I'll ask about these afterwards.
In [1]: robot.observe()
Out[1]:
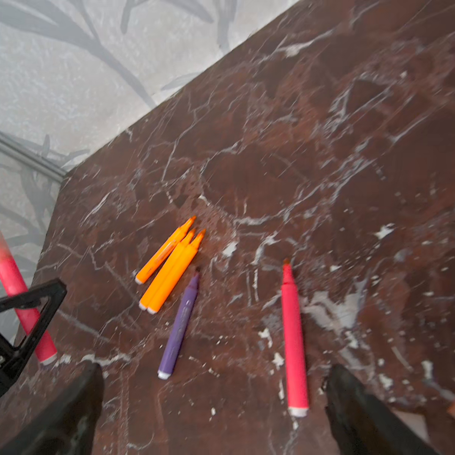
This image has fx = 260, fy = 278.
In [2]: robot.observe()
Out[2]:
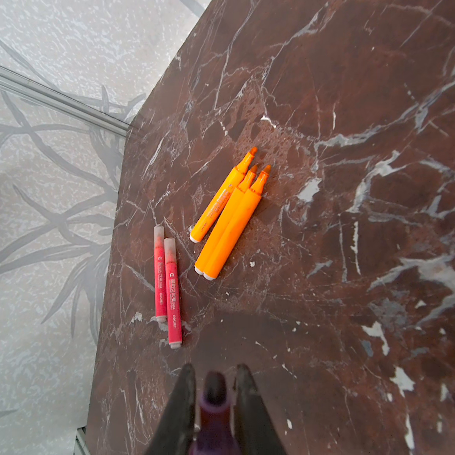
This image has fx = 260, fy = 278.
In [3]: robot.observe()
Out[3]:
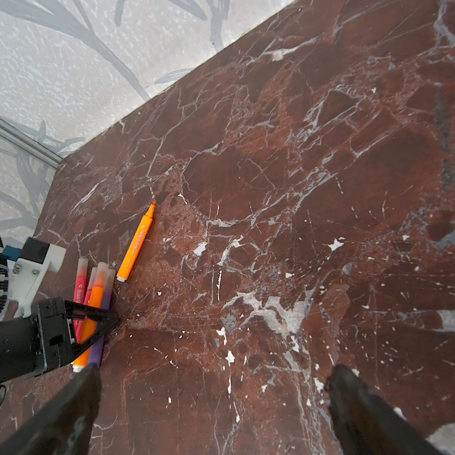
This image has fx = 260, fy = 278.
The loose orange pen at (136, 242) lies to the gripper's left.
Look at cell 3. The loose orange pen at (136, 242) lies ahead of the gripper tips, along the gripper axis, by 27.6cm.
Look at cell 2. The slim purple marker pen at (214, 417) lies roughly 2.7cm from the fingertips.
